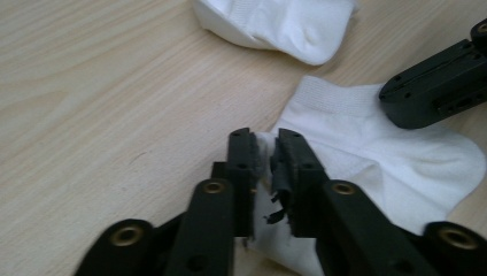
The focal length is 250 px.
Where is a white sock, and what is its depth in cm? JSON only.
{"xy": [298, 27], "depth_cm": 15.4}
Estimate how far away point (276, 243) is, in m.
0.086
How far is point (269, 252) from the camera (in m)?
0.086
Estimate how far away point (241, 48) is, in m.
0.156
